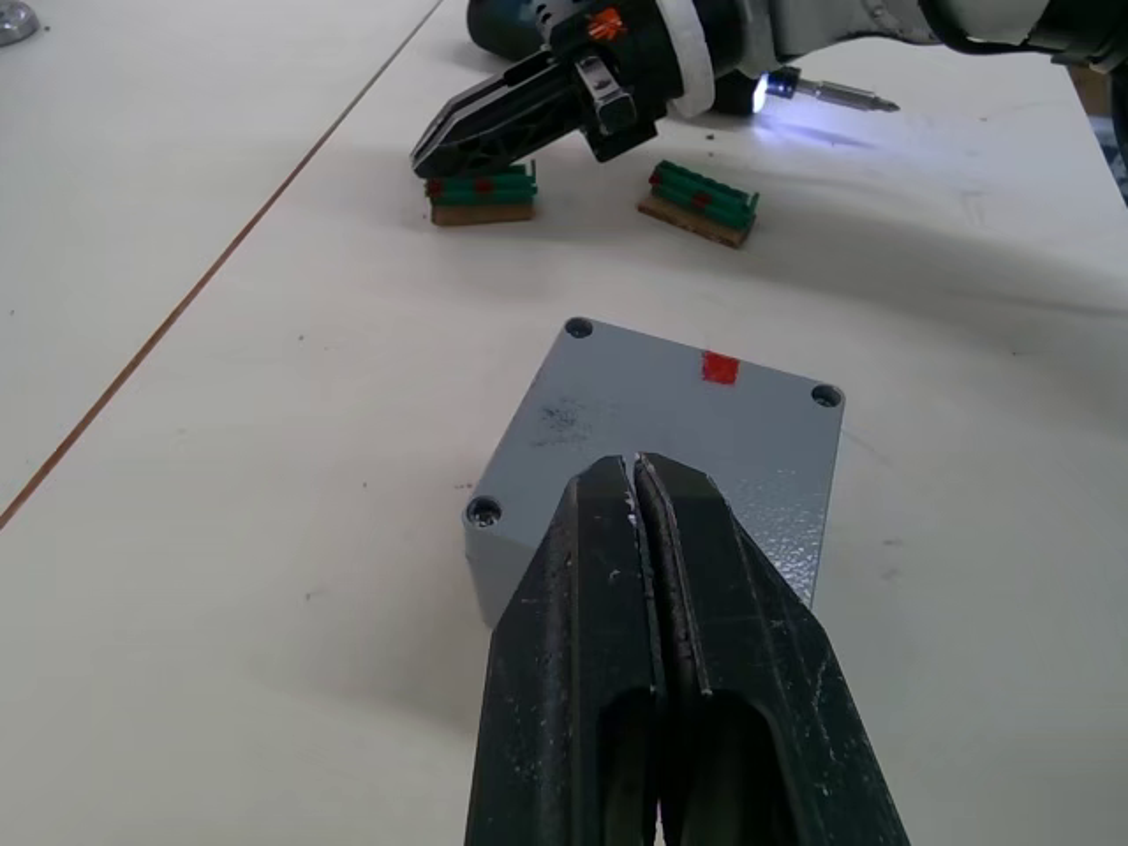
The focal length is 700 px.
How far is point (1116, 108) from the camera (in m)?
0.25
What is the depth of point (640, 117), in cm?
26.8
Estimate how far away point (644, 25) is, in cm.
25.0
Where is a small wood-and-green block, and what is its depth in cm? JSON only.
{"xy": [691, 201], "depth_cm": 29.8}
